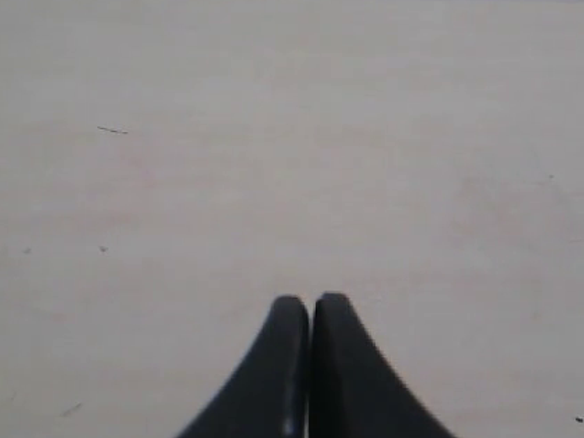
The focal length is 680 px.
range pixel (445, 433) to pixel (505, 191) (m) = 0.37
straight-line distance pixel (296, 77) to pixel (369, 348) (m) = 0.46
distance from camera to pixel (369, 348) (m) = 0.10
